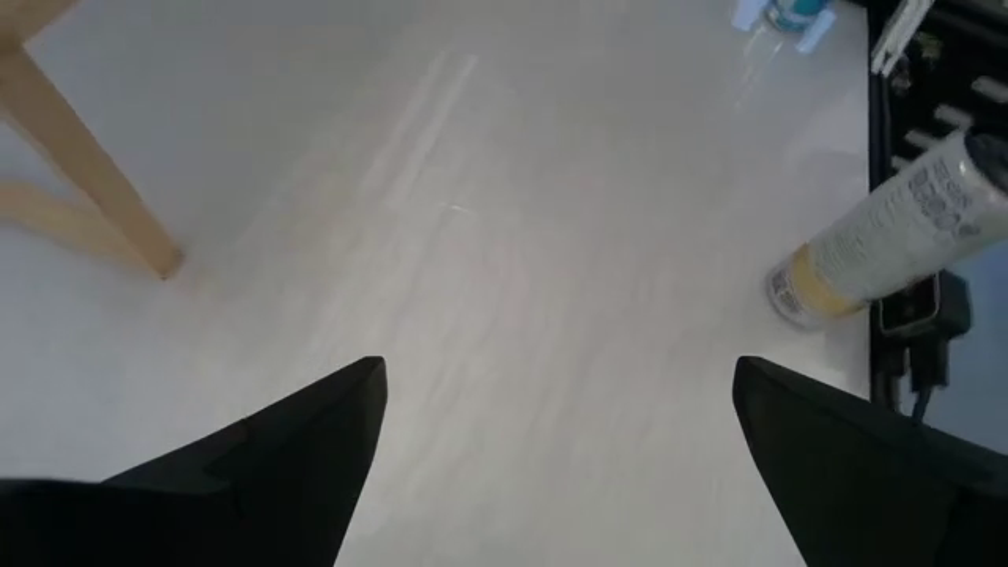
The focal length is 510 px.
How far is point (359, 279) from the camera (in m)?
0.323
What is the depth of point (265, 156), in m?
0.349
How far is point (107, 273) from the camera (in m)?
0.296
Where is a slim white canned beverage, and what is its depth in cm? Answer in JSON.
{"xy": [933, 214], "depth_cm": 25.9}
